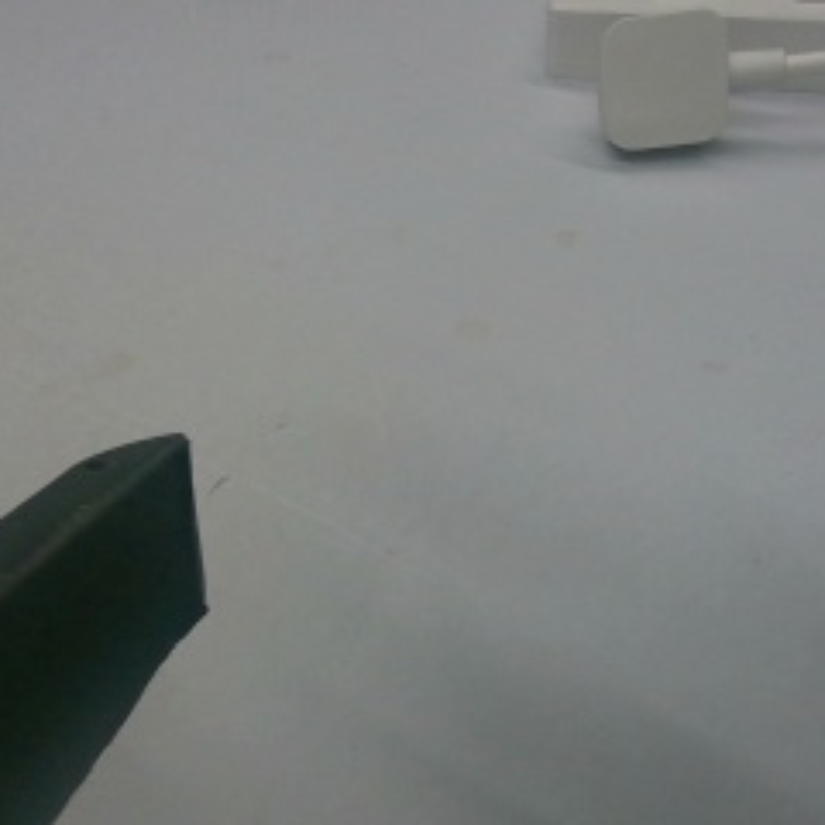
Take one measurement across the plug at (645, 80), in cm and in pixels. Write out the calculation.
True size ≈ 3.6 cm
Edges: (599, 80), (727, 80)
Size in pixels = 727 - 599 = 128 px
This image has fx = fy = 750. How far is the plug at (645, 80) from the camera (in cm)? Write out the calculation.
Depth = focal length · true size / size in pixels = 750 · 3.6 / 128 = 21.1 cm
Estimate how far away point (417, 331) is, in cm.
18.9
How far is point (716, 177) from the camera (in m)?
0.223
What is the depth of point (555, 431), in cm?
16.7
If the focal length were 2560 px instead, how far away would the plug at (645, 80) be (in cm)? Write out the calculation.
Depth = focal length · true size / size in pixels = 2560 · 3.6 / 128 = 72.0 cm
